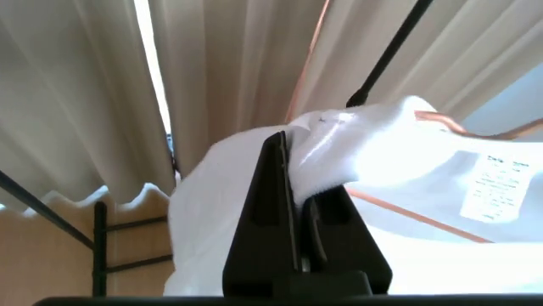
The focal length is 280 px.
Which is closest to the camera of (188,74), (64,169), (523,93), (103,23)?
(103,23)

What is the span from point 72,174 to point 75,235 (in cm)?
19.9

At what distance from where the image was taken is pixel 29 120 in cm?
64.6

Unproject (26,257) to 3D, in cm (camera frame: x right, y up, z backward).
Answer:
(-87.0, -37.5, -97.6)

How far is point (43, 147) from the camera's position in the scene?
0.75 m

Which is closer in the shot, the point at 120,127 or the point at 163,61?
the point at 163,61

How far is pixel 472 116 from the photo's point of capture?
1.30 metres

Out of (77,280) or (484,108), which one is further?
(484,108)

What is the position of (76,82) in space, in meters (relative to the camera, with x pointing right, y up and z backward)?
(-0.435, 0.161, -0.616)

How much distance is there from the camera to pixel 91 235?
1.05m

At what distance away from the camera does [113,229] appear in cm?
109.1

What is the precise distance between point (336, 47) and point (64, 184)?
1013 mm

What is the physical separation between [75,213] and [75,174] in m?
0.26

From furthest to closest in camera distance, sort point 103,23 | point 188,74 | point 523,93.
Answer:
point 523,93 > point 188,74 > point 103,23

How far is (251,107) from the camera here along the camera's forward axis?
36.56 inches

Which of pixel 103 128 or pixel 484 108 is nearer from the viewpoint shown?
pixel 103 128

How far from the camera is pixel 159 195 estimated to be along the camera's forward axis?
1200mm

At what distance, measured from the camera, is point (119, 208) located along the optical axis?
3.733ft

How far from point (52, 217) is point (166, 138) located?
1.202ft

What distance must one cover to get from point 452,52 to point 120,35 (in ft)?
3.04

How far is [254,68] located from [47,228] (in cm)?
100.4

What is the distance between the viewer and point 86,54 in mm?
587

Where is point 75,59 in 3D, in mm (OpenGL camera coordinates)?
(-411, 201, -576)
